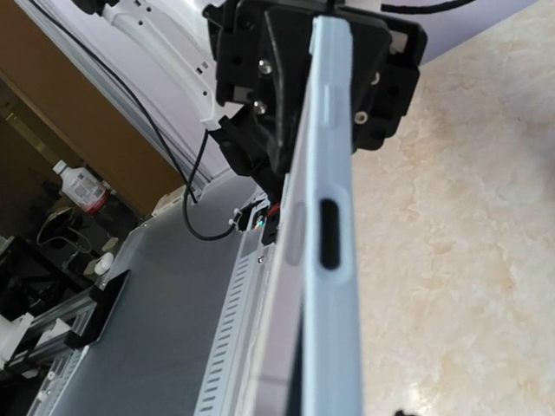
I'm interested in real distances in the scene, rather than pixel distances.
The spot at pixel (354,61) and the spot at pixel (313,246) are 10 cm apart.
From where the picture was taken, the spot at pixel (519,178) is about 36 cm away.
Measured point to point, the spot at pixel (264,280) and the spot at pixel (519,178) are 29 cm apart.
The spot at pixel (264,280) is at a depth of 51 cm.
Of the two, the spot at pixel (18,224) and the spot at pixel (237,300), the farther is the spot at pixel (18,224).
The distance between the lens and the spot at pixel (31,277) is 315 cm.
